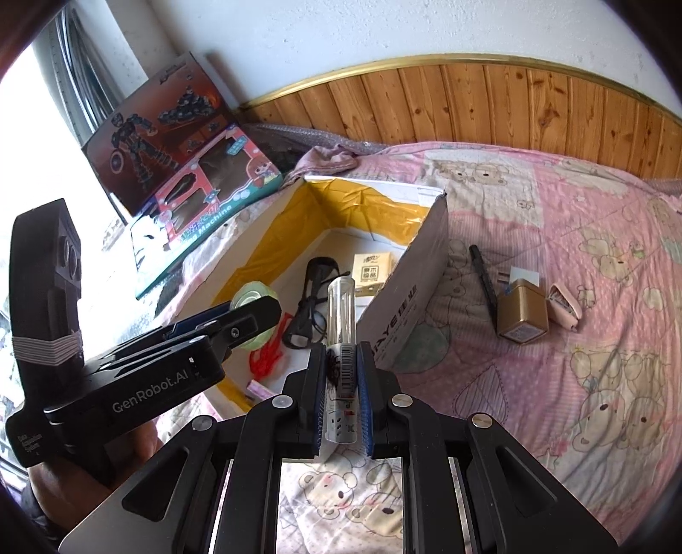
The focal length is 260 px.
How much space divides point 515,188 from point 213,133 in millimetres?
783

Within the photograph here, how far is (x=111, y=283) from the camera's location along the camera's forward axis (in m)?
0.676

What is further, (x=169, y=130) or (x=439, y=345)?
(x=169, y=130)

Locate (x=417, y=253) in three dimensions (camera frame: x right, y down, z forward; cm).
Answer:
(7.5, -2.8, 23.6)

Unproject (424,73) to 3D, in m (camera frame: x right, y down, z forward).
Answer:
(0.180, -0.434, 0.395)

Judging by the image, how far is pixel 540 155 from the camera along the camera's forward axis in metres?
0.389

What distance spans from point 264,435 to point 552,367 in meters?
0.302

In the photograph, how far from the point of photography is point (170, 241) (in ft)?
1.829

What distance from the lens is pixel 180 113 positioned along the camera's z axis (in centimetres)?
55.0

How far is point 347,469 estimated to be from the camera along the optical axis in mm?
228

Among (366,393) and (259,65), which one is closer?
(366,393)

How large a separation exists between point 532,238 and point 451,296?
0.170 m

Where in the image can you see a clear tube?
(341,315)

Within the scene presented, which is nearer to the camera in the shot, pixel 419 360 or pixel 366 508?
pixel 366 508

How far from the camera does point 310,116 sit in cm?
60.3

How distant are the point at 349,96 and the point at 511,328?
1.940 ft

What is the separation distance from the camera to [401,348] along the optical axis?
28.5 centimetres

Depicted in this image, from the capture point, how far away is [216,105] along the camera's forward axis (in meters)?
0.586
